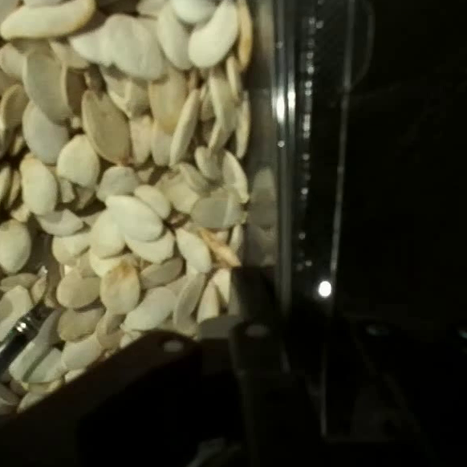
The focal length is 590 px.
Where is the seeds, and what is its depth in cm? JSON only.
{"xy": [134, 217], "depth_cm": 19.7}
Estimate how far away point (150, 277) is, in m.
0.204
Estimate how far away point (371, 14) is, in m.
0.186
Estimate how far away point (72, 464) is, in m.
0.090
